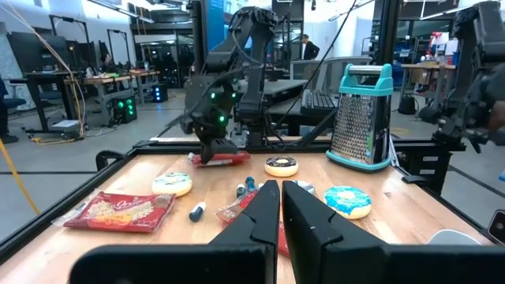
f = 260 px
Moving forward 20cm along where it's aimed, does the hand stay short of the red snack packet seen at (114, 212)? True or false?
True.

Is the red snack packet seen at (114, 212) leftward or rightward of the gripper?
Hmm, left.

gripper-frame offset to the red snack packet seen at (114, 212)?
Move the gripper 25.9cm to the left, 21.2cm down and 28.5cm forward.

